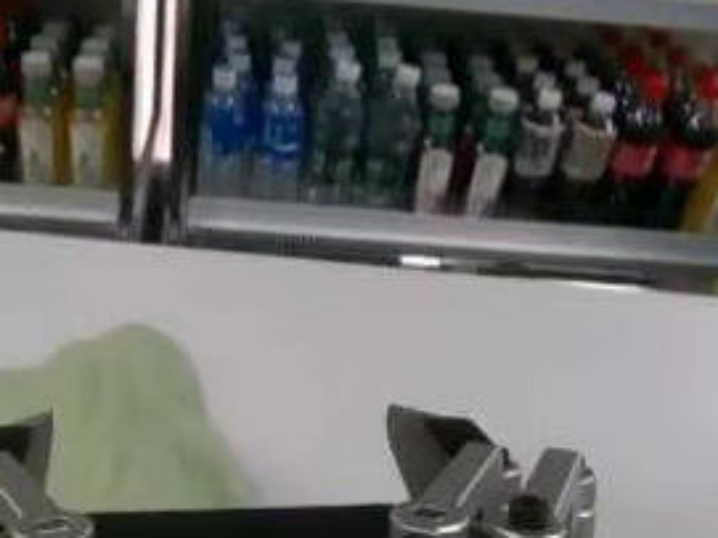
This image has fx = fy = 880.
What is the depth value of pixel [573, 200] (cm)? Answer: 129.3 centimetres
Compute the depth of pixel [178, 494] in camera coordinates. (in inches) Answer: 10.3 inches
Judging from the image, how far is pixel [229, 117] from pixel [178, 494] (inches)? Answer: 37.7 inches
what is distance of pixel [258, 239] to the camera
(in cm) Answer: 120.2 centimetres
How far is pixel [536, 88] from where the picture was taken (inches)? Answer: 49.6 inches
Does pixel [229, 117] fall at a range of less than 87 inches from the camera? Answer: yes
